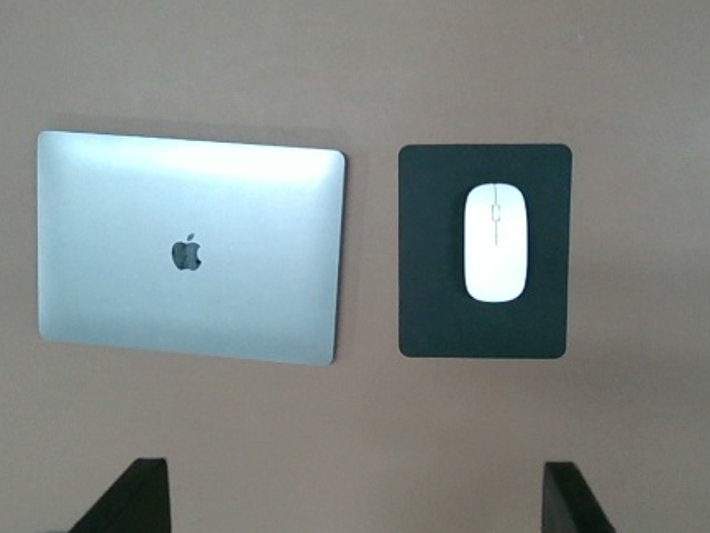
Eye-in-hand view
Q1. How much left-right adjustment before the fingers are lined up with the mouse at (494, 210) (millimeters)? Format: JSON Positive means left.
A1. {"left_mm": -100}

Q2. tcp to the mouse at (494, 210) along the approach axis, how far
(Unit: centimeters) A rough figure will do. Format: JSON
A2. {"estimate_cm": 43}

